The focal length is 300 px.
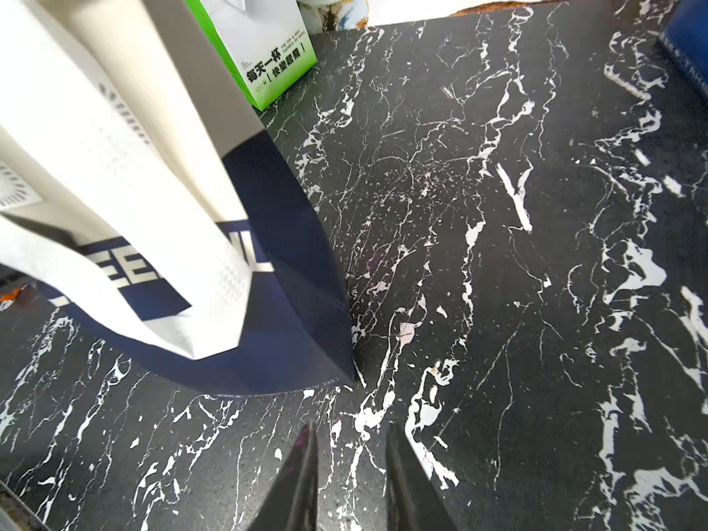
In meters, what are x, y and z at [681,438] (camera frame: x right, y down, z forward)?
(0.205, 0.101, 0.185)

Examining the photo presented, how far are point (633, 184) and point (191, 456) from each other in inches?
17.58

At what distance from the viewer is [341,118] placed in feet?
1.309

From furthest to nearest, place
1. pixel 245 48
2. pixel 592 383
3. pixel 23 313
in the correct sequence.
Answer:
pixel 23 313, pixel 245 48, pixel 592 383

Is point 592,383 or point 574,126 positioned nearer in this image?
point 592,383

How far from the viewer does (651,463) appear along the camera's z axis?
184mm

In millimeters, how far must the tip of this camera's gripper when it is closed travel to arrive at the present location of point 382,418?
154

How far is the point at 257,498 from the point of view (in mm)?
233

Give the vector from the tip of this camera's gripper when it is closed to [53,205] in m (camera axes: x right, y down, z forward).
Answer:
(-0.101, -0.070, 0.004)

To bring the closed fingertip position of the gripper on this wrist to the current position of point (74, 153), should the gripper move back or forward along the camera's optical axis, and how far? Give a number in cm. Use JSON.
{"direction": "back", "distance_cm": 2.0}

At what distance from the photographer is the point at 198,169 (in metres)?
0.089

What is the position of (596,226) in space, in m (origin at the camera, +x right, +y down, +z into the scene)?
(0.204, -0.031, 0.251)

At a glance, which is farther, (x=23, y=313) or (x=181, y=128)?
(x=23, y=313)

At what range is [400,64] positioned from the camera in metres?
0.417

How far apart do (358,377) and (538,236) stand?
19.3 cm

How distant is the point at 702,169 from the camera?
24.9 cm

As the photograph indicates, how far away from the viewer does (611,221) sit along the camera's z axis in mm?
250

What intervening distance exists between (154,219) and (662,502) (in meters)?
0.296

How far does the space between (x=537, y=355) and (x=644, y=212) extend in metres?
0.147

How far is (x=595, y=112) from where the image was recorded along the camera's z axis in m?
0.301

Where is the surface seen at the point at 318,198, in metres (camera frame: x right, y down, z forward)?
(-0.041, -0.072, 0.347)

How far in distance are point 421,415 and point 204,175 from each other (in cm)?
21.4

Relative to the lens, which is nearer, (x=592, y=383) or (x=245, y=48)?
(x=592, y=383)

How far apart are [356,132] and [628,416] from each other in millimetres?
357

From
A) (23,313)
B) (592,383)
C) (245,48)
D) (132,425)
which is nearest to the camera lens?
(592,383)

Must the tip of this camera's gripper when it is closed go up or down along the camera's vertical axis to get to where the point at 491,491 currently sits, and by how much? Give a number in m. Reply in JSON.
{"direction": "down", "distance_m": 0.091}

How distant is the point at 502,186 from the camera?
29.1cm
